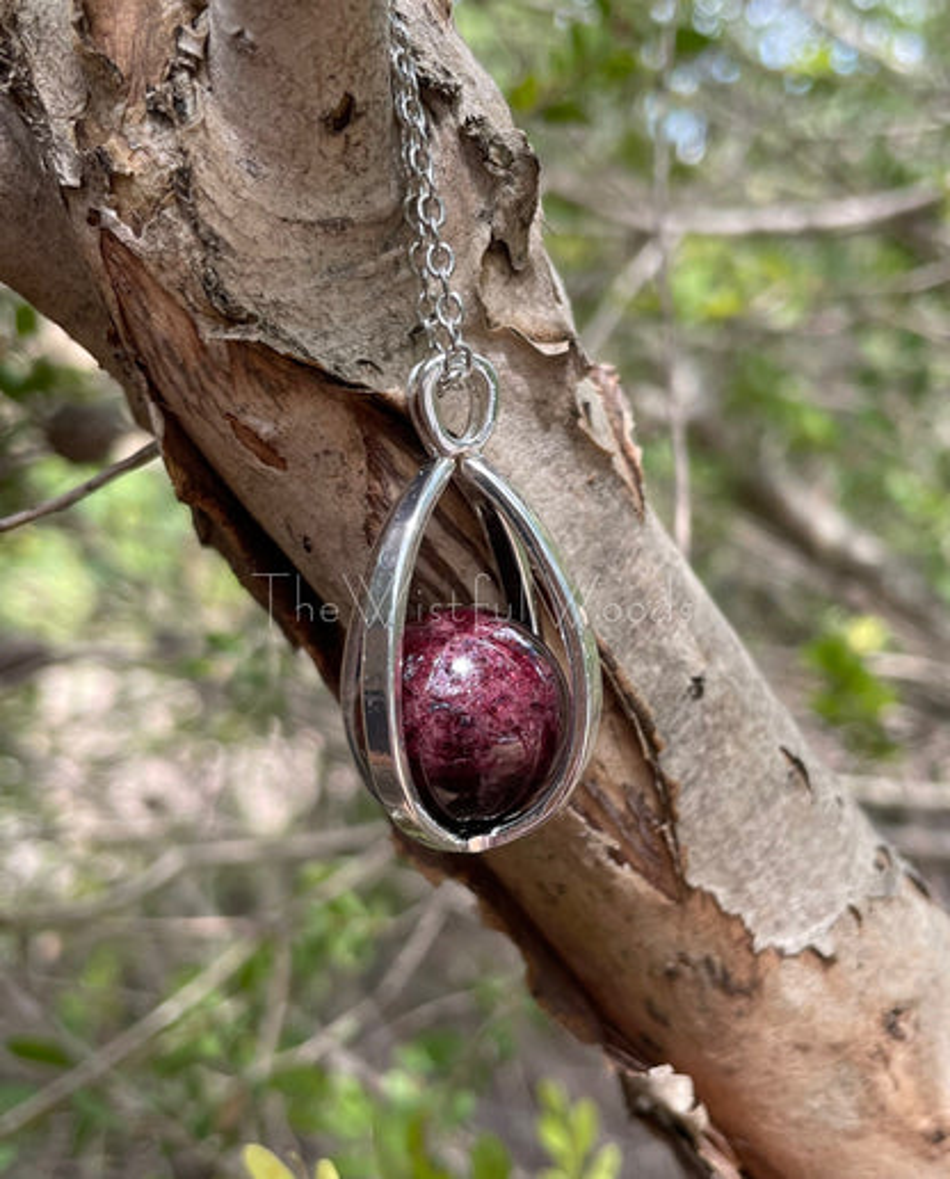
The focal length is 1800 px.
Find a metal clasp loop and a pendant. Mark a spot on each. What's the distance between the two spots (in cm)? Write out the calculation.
Metal clasp loop: pixel (437, 387), depth ≈ 11.6 cm
Pendant: pixel (471, 666), depth ≈ 12.0 cm
Gap in the image plane ≈ 1.8 cm
Depth gap = 12.0 - 11.6 = 0.4 cm
Distance = sqrt(gap in the image plane^2 + depth gap^2) = sqrt(1.8^2 + 0.4^2) = 1.8 cm
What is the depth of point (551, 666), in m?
0.123
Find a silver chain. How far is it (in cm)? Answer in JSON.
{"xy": [428, 215], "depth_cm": 11.3}
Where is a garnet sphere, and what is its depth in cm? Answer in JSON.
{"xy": [480, 714], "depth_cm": 12.0}
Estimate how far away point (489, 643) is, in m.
0.121
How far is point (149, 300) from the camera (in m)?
0.110
